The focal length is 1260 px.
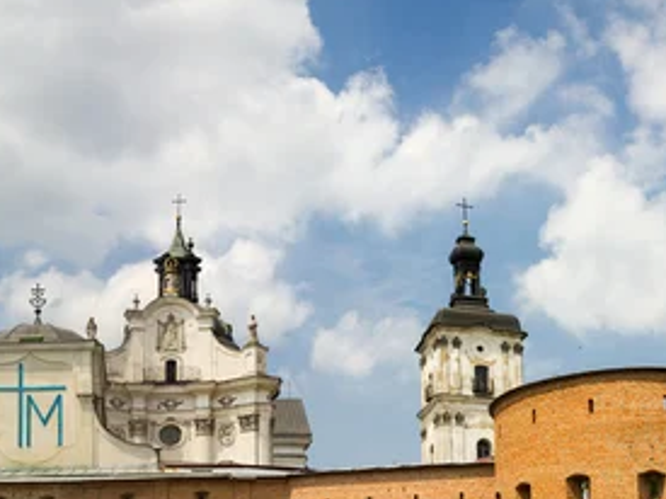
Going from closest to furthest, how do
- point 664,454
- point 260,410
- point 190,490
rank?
point 664,454 → point 190,490 → point 260,410

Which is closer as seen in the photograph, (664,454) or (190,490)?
(664,454)

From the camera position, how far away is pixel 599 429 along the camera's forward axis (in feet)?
73.9

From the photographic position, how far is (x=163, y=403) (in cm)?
5273

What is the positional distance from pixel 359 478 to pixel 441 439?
3460 cm

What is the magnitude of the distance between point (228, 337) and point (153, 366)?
24.0 feet

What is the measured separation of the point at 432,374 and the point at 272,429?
34.0 feet

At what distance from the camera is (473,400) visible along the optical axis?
6114cm

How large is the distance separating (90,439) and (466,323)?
3346cm

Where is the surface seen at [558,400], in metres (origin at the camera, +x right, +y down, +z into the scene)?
(4.10, 2.78, 23.13)

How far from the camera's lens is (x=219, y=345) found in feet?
177

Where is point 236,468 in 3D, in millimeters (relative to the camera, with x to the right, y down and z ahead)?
(-2694, 6109, 34609)

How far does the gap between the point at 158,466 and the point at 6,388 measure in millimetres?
4704

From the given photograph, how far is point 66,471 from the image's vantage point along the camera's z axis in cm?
3000

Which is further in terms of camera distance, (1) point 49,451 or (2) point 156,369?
(2) point 156,369

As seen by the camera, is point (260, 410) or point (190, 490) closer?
point (190, 490)

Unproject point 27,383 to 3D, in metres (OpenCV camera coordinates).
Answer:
(-7.91, 3.48, 32.00)

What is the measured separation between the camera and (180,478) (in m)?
27.3

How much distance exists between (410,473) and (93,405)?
9.41 m

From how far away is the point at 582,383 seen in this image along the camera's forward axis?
22845 millimetres

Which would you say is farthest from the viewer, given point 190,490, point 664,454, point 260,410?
point 260,410

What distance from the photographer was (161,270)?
2452 inches

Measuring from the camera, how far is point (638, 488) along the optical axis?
869 inches
